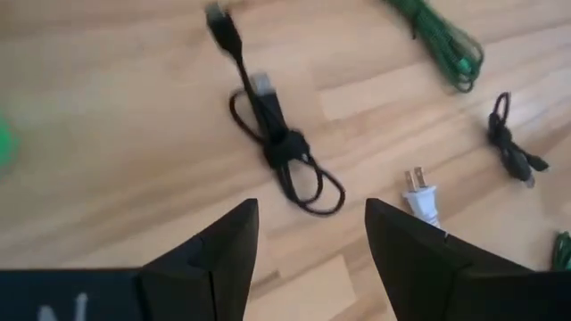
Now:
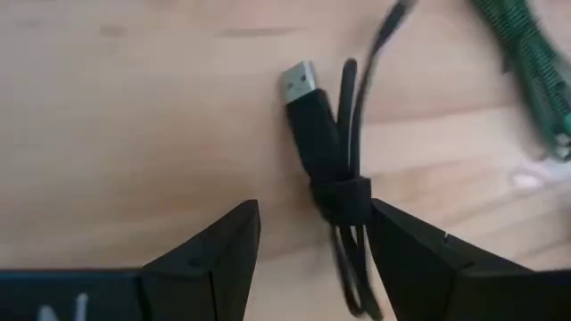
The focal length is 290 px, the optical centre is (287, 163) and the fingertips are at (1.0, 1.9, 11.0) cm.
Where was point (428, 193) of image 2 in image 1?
[373, 126]
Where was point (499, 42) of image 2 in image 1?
[405, 18]
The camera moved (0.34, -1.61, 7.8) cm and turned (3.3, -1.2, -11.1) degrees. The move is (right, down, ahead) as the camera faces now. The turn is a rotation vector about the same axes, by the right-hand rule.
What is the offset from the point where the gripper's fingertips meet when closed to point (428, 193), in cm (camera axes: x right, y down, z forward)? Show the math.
In image 1: (373, 126)
Lens distortion: small
Corrected for the turn = (373, 126) rotated by (-3.3, 1.2, 11.1) degrees = (383, 160)
Shift in x = 383 - 428 = -45 px
Pixels from centre = 383 - 287 = 96 px
Depth = (focal length × move right - pixels from centre × move ahead) / shift = (290 × 0.34 - 96 × 7.8) / (-45) = (98.6 - 748.8) / (-45) = -650.2 / (-45) = 14.4 cm
Right of the camera = (x - centre x) × depth / focal length = (428 - 287) × 14.4 / 290 = 7.0 cm
Down from the camera = (y - centre y) × depth / focal length = (193 - 163) × 14.4 / 290 = 1.5 cm
From the fingertips = (right, down, depth) - fingertips = (7.0, 1.5, 14.4) - (1.0, 1.9, 11.0) = (6.0, -0.4, 3.4) cm
Between the fingers? no
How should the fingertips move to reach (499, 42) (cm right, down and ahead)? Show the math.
In image 1: (405, 18)
Lens distortion: small
Corrected for the turn = (405, 18) rotated by (-3.3, 1.2, 11.1) degrees = (433, 62)
Shift in x = 433 - 499 = -66 px
Pixels from centre = 433 - 287 = 146 px
Depth = (focal length × move right - pixels from centre × move ahead) / shift = (290 × 0.34 - 146 × 7.8) / (-66) = (98.6 - 1138.8) / (-66) = -1040.2 / (-66) = 15.8 cm
Right of the camera ≈ 11.7 cm
Down from the camera ≈ -6.7 cm
From the fingertips = (right, down, depth) - fingertips = (11.7, -6.7, 15.8) - (1.0, 1.9, 11.0) = (10.7, -8.6, 4.8) cm
Between the fingers? no
